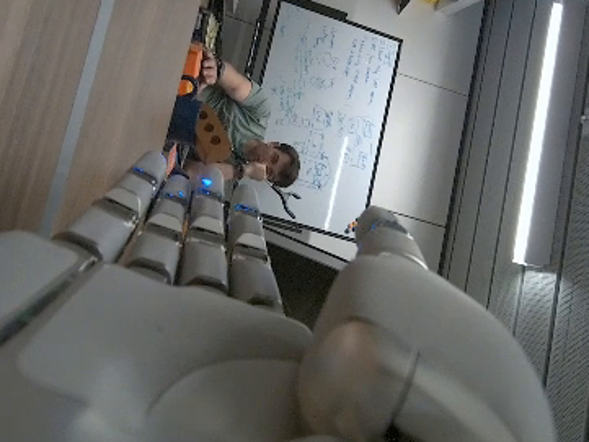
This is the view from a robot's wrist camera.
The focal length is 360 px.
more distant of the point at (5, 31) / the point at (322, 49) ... The point at (322, 49)
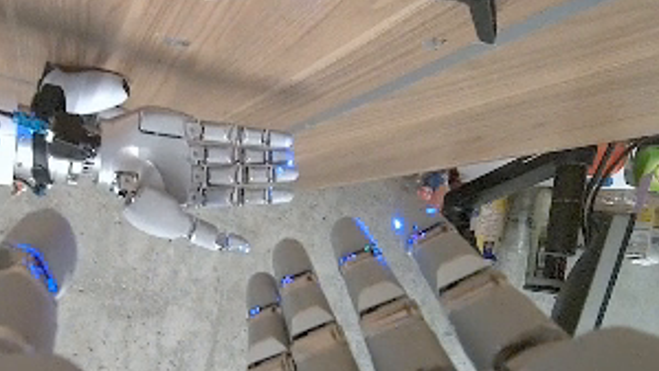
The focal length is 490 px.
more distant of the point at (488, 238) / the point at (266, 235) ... The point at (488, 238)
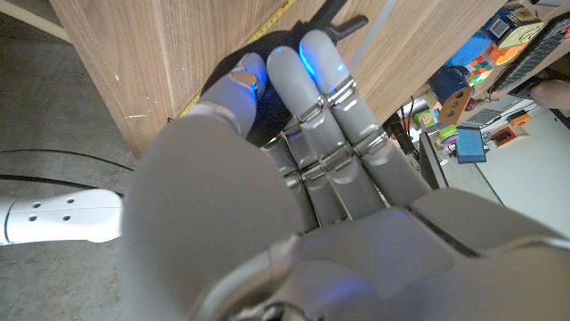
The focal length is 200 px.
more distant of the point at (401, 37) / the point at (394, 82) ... The point at (394, 82)
